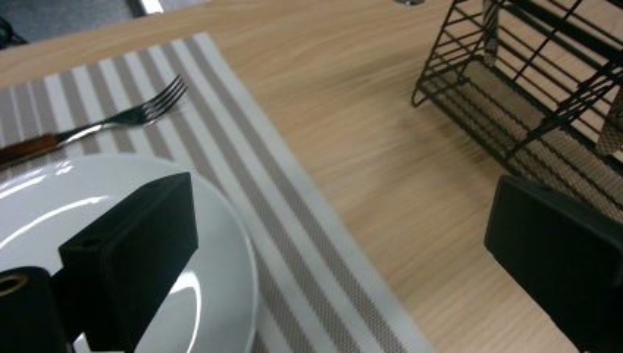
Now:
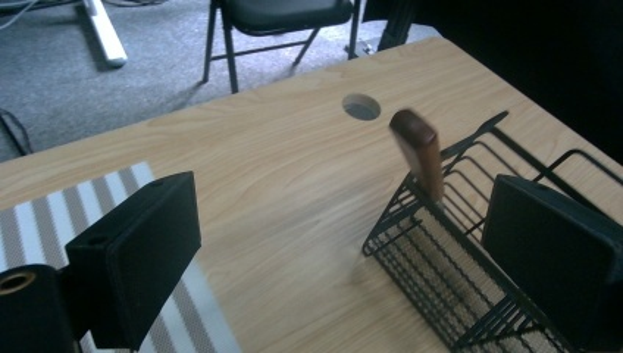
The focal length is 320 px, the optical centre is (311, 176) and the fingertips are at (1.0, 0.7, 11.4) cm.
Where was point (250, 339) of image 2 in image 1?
[311, 160]
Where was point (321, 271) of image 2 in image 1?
[372, 116]
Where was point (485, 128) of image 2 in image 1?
out of view
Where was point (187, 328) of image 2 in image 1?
[253, 150]
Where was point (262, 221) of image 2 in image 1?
[315, 78]
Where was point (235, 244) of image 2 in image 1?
[292, 94]
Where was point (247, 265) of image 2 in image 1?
[304, 109]
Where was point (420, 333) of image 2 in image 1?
[470, 166]
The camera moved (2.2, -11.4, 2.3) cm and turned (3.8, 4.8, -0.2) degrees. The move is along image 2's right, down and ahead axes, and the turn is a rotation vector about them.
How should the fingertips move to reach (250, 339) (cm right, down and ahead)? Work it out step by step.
Match in image 1: (311, 160)
Lens distortion: small
With the camera's turn undone = (311, 160) rotated by (-3.8, -4.8, 0.2) degrees = (284, 181)
Disparity in y = 181 - 339 = -158 px
Pixels from centre = 181 - 176 = 5 px
Depth = (focal length * move down - pixels from centre * move ahead) / disparity = (320 * (-11.4) - 5 * 2.3) / (-158) = (-3648 - 11.5) / (-158) = -3659.5 / (-158) = 23.2 cm
Right of the camera = (x - centre x) * depth / focal length = (250 - 311) * 23.2 / 320 = -4.4 cm
Down from the camera = (y - centre y) * depth / focal length = (339 - 176) * 23.2 / 320 = 11.8 cm
From the fingertips = (right, down, depth) - fingertips = (-4.4, 11.8, 23.2) - (1.0, 0.7, 11.4) = (-5.4, 11.1, 11.8) cm
Would closing now pinch that exact spot? no
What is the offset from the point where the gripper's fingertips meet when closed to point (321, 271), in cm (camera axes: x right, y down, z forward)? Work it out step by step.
Match in image 1: (372, 116)
Lens distortion: small
With the camera's turn undone = (372, 116) rotated by (-3.8, -4.8, 0.2) degrees = (344, 138)
Disparity in y = 138 - 271 = -133 px
Pixels from centre = 138 - 176 = -38 px
Depth = (focal length * move down - pixels from centre * move ahead) / disparity = (320 * (-11.4) - (-38) * 2.3) / (-133) = (-3648 - (-87.4)) / (-133) = -3560.6 / (-133) = 26.8 cm
Right of the camera = (x - centre x) * depth / focal length = (321 - 311) * 26.8 / 320 = 0.8 cm
Down from the camera = (y - centre y) * depth / focal length = (271 - 176) * 26.8 / 320 = 8.0 cm
From the fingertips = (right, down, depth) - fingertips = (0.8, 8.0, 26.8) - (1.0, 0.7, 11.4) = (-0.2, 7.3, 15.4) cm
Would closing now pinch that exact spot? no
